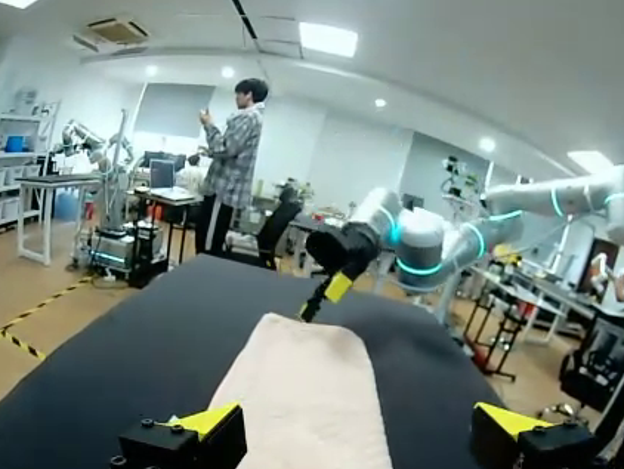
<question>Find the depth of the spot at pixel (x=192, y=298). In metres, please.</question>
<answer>It's roughly 0.55 metres from the lens.</answer>
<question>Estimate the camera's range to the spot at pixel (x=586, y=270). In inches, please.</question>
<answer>Somewhere near 141 inches.</answer>
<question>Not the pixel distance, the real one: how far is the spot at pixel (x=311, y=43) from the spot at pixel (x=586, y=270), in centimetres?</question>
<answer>Roughly 500 centimetres in a straight line.</answer>
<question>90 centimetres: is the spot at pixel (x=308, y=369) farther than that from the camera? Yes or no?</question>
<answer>no</answer>
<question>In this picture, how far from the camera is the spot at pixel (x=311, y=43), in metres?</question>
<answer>I'd say 2.31 metres.</answer>
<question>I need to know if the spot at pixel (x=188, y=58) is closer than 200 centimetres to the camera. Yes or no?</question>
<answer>no</answer>
